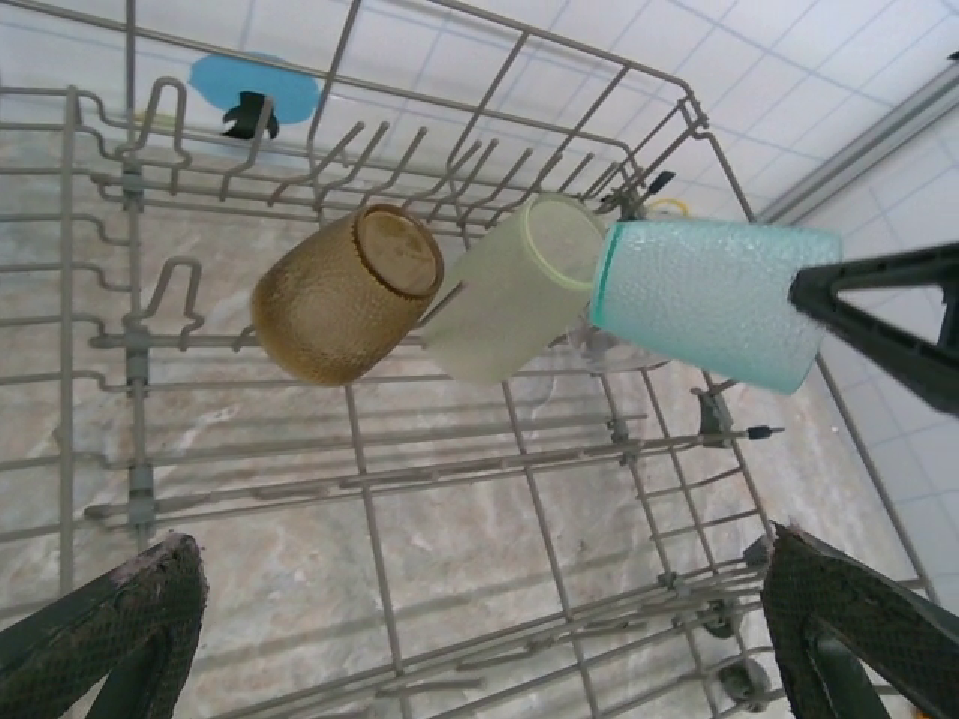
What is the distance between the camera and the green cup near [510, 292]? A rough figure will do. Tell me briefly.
0.31m or so.
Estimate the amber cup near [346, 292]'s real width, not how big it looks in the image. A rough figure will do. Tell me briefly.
It's about 0.06m across.
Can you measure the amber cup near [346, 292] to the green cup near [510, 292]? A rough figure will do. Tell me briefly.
I get 0.09m.
